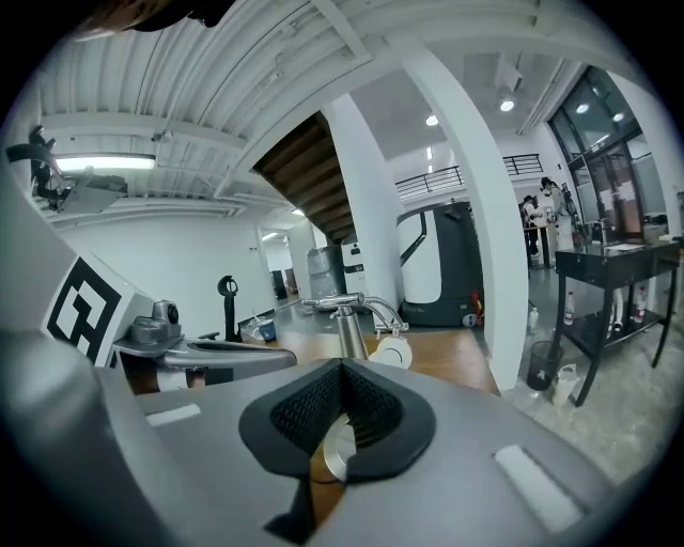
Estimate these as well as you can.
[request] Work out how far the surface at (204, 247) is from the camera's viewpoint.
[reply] Its depth is about 2223 millimetres.
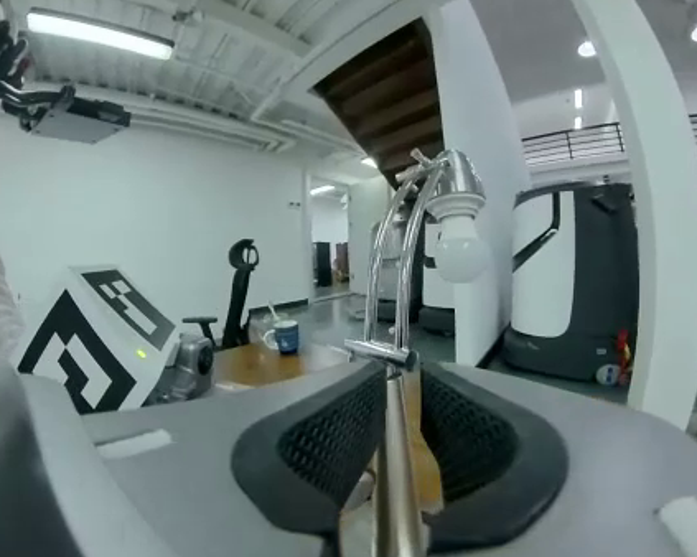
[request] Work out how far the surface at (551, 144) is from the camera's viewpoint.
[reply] Its depth is about 3426 millimetres.
